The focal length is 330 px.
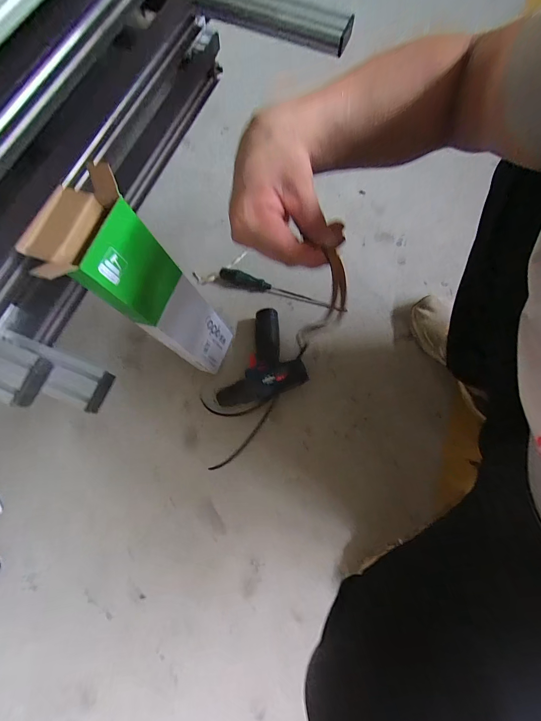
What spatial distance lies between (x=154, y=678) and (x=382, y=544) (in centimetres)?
44.7

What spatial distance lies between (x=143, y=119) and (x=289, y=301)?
1.308 ft

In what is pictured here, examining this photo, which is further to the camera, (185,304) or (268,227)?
(185,304)

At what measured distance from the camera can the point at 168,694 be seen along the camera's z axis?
53.9 cm

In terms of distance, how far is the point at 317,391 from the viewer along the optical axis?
672mm

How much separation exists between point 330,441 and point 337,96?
53.7cm

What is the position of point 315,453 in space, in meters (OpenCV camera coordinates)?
(0.087, 0.182, 0.639)

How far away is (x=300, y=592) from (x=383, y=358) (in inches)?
18.68

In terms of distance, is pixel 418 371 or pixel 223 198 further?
pixel 223 198

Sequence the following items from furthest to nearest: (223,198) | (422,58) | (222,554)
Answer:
(223,198) → (222,554) → (422,58)

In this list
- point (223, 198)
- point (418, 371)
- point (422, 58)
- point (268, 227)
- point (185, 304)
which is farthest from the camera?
point (223, 198)

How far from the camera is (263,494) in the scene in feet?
1.990

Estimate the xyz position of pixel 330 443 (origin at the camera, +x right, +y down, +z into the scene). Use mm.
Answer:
(119, 164, 648)

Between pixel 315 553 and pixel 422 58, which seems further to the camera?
pixel 315 553

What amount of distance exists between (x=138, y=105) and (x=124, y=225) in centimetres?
19.8

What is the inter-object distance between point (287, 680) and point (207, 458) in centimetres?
38.4

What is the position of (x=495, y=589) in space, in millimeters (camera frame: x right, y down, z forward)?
(200, 205, 291)

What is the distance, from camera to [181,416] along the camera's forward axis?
65.2 cm

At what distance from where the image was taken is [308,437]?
64.6 centimetres

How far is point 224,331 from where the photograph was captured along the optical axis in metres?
0.650

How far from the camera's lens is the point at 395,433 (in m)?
0.664

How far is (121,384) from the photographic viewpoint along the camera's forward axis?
666mm

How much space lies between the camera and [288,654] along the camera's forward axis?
553 mm
